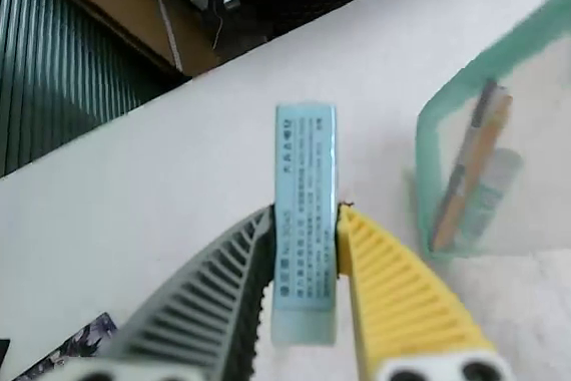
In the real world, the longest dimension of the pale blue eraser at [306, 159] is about 67 millimeters.
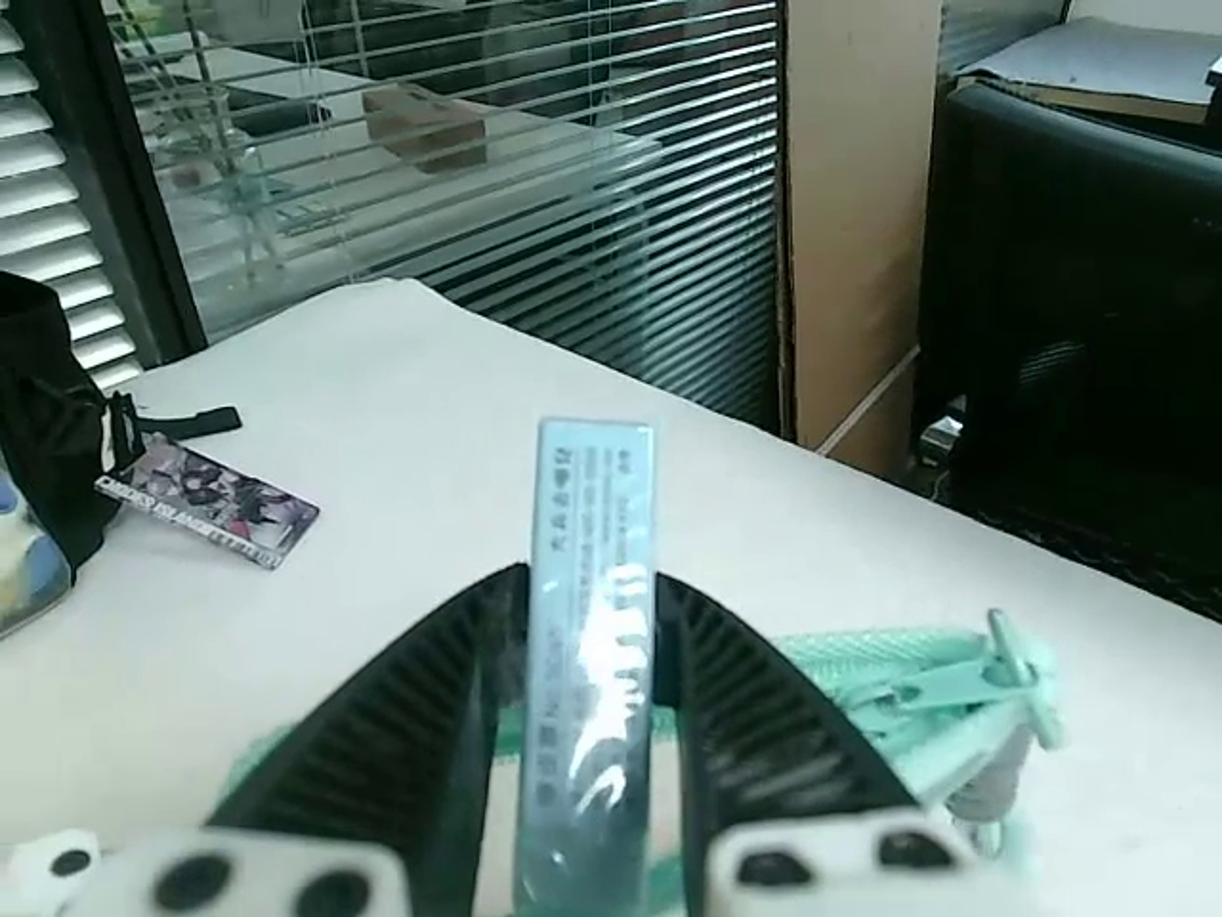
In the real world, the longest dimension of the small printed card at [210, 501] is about 92 millimeters.
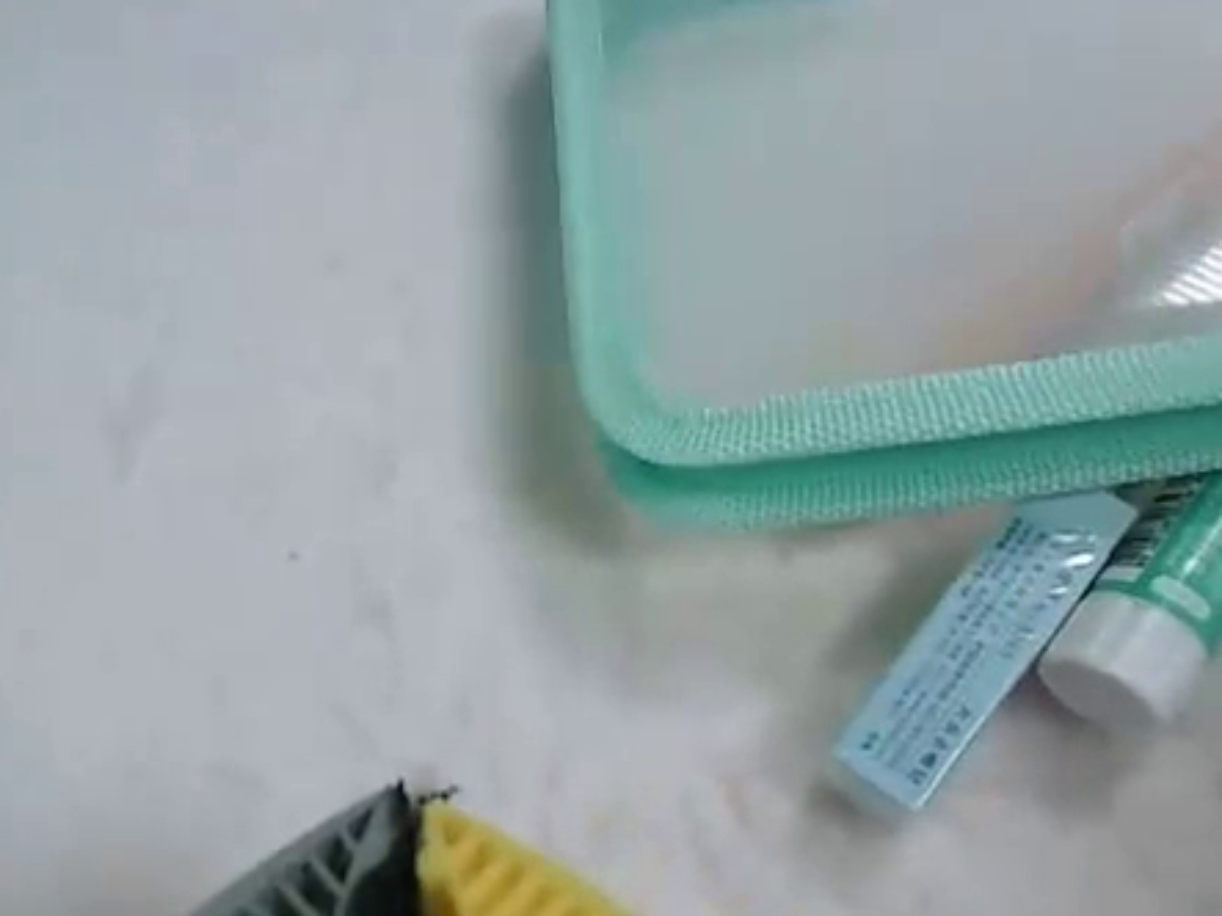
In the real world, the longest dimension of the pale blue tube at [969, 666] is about 58 millimeters.
